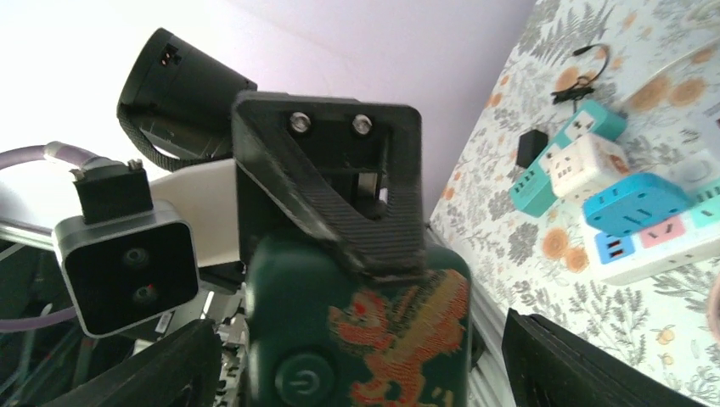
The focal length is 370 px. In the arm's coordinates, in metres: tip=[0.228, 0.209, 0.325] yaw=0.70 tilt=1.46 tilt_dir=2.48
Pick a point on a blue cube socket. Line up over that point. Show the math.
Blue cube socket: pixel (644, 199)
Going straight down, the gripper lands at: (368, 336)
Offset right in the picture: about 0.013 m
Offset up in the picture: about 0.185 m
Picture right, in the arm's axes = (cos(yaw), sin(yaw)) = (cos(0.70), sin(0.70)) = (0.765, 0.644)
Picture up, in the arm's axes = (-sin(yaw), cos(yaw)) = (-0.644, 0.765)
Move = offset right * picture right + offset up * picture up = 0.013 * (0.765, 0.644) + 0.185 * (-0.644, 0.765) = (-0.109, 0.150) m
Target = tip + move = (0.228, 0.209) + (-0.109, 0.150) = (0.119, 0.359) m
Distance to move = sqrt((-0.109)^2 + 0.150^2) = 0.185 m
Lined up before moving (within 0.02 m)? 0.185 >= 0.02, so no
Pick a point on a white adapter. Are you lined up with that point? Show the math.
White adapter: pixel (588, 167)
Going straight down, the gripper lands at: (368, 336)
Offset right in the picture: about -0.006 m (as if seen from straight overhead; perspective puts the point's pixel right of the landing spot)
Offset up in the picture: about 0.269 m
Picture right, in the arm's axes = (cos(yaw), sin(yaw)) = (cos(0.70), sin(0.70)) = (0.765, 0.644)
Picture up, in the arm's axes = (-sin(yaw), cos(yaw)) = (-0.644, 0.765)
Move = offset right * picture right + offset up * picture up = -0.006 * (0.765, 0.644) + 0.269 * (-0.644, 0.765) = (-0.178, 0.202) m
Target = tip + move = (0.228, 0.209) + (-0.178, 0.202) = (0.050, 0.411) m
Distance to move = sqrt((-0.178)^2 + 0.202^2) = 0.269 m
Lined up (within 0.02 m)? 0.269 >= 0.02, so no
